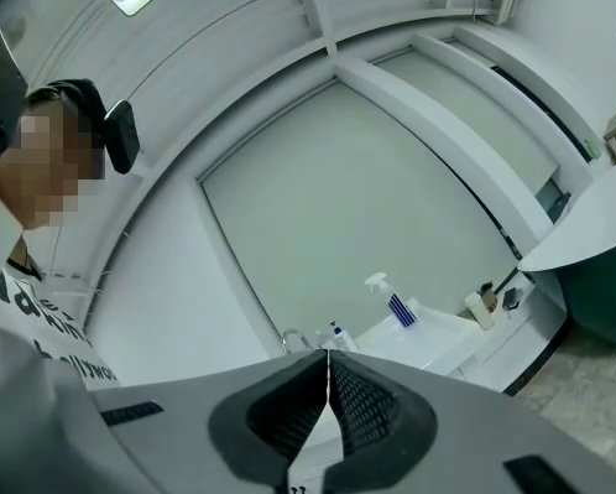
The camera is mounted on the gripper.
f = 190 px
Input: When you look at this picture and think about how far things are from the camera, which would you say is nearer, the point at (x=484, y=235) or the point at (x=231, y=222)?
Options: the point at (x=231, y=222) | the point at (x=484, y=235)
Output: the point at (x=484, y=235)
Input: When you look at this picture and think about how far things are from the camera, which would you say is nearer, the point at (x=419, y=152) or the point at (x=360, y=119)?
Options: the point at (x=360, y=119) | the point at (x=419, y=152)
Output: the point at (x=419, y=152)
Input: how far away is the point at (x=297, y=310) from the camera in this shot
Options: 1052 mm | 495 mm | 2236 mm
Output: 1052 mm
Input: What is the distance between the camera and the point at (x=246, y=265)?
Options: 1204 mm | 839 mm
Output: 1204 mm
